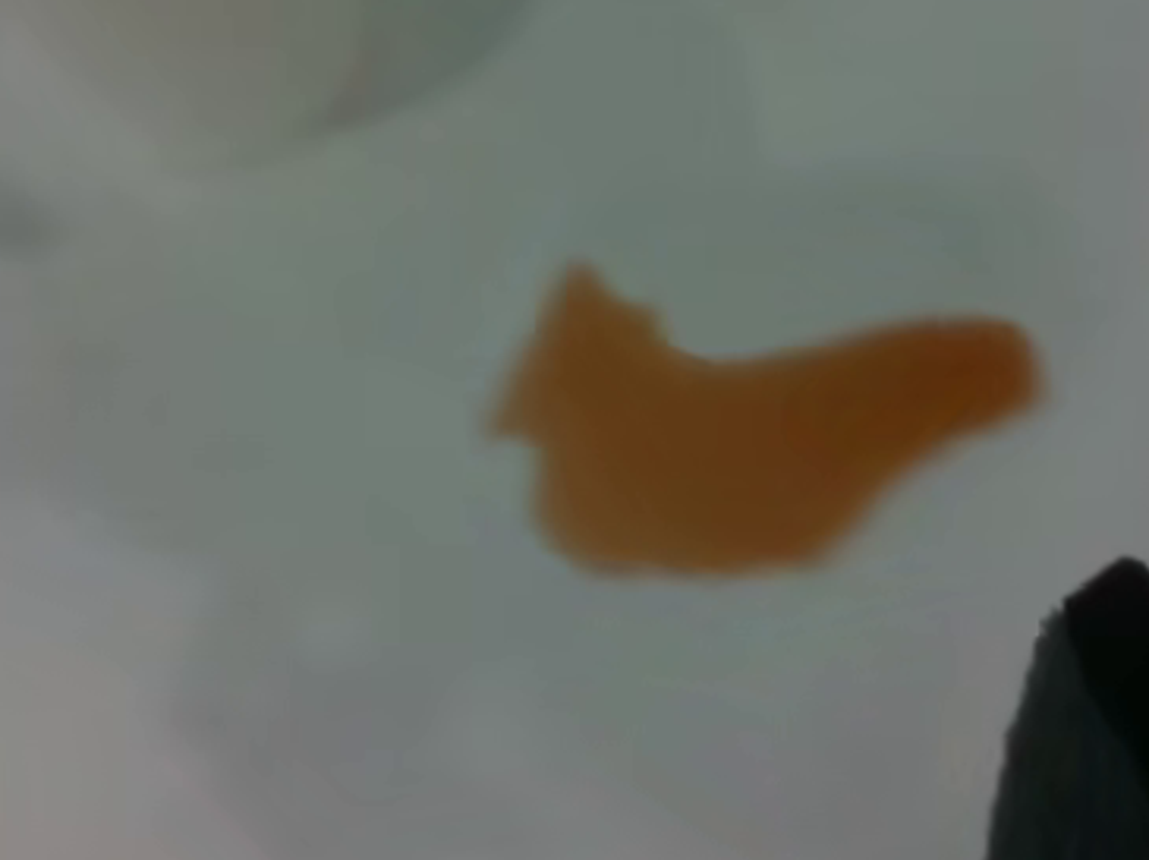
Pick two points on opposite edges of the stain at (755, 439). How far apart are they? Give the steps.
Real size ≈ 6.3 cm
Edges: (500, 406), (925, 462)
Apparent size = √((925 − 500)² + (462 − 406)²) = 429 px
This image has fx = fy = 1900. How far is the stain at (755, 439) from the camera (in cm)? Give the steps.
Distance = focal length × real size ÷ apparent size = 1900 × 6.3 ÷ 429 = 27.9 cm
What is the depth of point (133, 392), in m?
0.301
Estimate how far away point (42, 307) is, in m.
0.314
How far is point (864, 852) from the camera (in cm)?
23.5
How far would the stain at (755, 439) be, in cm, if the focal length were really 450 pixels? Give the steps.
Distance = focal length × real size ÷ apparent size = 450 × 6.3 ÷ 429 = 6.6 cm
